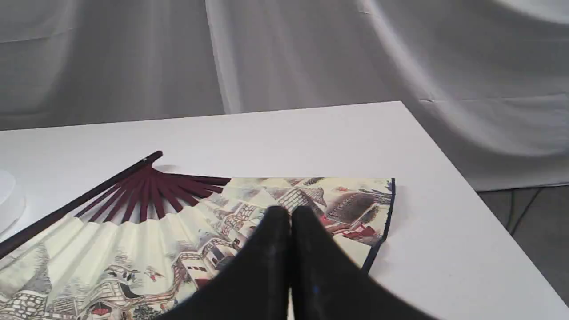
- From the camera's point of view, which is nearer: point column 205, row 84 or the fan at column 187, row 226?
- The fan at column 187, row 226.
- Please tell me the depth of point column 126, row 228 as seen from the camera. Report lengths in m.
- About 0.421 m.
- Where along the depth axis is point column 4, row 44, counting from the camera? Report lengths in m.
- About 0.787 m.
- Tell me whether point column 312, row 260 is closer to the camera than point column 487, row 170.
- Yes.
- Determine the distance from point column 487, row 170 to the fan at column 187, row 226. Report lengths in m.
- About 0.954 m.
- Give me the range from the camera to point column 97, row 107. Report lengths in m.
- About 0.891 m.
